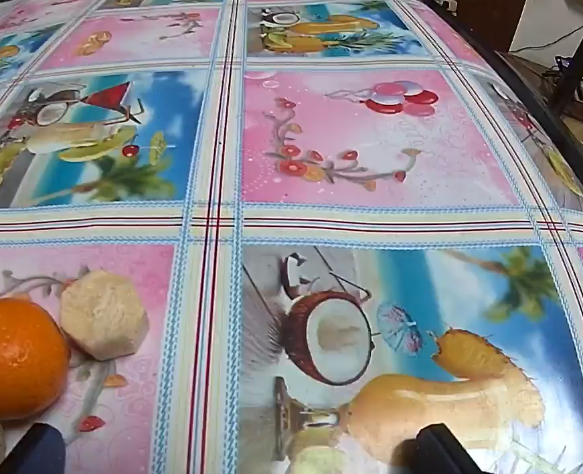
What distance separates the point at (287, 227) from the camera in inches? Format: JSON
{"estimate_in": 6}
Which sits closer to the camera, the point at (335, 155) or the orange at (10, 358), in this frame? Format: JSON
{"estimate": "orange at (10, 358)"}
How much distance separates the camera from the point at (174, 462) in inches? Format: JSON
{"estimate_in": 4}
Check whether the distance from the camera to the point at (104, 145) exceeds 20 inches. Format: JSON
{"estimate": false}
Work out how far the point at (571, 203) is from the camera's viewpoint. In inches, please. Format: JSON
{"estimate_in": 7}
